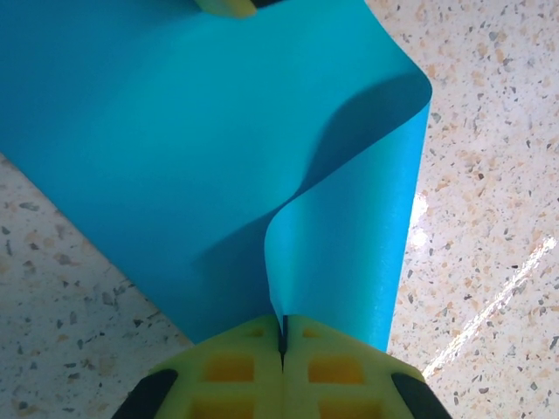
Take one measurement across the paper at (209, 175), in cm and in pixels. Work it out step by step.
Physical span ~ 10.0 cm
Edges: (26, 175), (417, 175)
Apparent span = 417 - 26 = 391 px
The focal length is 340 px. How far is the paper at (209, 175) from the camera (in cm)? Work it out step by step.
Distance = focal length * physical span / apparent span = 340 * 10.0 / 391 = 8.7 cm
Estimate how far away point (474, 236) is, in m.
0.11
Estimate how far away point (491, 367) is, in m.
0.12
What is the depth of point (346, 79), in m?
0.09
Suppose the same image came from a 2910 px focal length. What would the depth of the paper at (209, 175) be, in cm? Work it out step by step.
Distance = focal length * physical span / apparent span = 2910 * 10.0 / 391 = 74.4 cm
